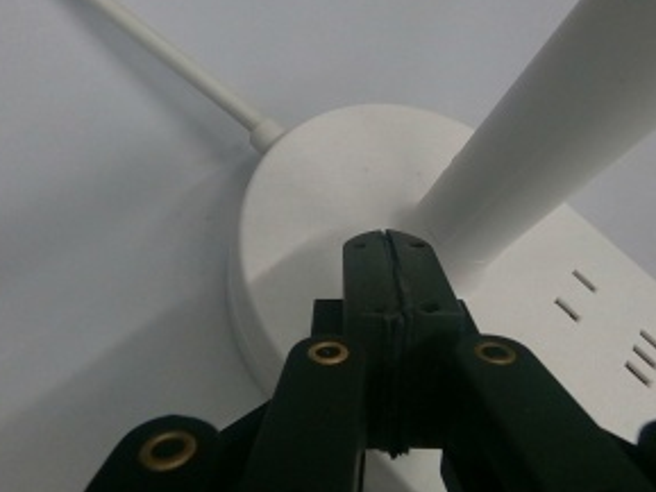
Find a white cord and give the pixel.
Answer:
[160,48]

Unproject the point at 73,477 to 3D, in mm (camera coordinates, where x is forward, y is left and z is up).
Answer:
(111, 57, -52)

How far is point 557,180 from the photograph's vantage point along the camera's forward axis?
8.5cm

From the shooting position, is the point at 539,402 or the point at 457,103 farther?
the point at 457,103

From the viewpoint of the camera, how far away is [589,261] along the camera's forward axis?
142 millimetres

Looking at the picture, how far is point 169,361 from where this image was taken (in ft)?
0.42

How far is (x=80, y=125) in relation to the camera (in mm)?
152

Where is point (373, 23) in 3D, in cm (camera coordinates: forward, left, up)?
(21.7, -2.0, 9.9)

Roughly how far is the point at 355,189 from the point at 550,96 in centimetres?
6.1

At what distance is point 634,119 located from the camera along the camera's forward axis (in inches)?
2.93

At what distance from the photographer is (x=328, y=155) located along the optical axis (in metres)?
0.13

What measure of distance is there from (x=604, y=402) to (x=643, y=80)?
0.09 metres

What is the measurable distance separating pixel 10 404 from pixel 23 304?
0.080 ft

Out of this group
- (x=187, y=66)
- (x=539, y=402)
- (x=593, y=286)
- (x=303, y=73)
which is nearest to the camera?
(x=539, y=402)

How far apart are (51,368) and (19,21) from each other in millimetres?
120

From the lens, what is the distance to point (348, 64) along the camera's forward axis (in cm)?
20.0

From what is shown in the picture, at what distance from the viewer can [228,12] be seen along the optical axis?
0.20 meters

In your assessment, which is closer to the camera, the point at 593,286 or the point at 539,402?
the point at 539,402
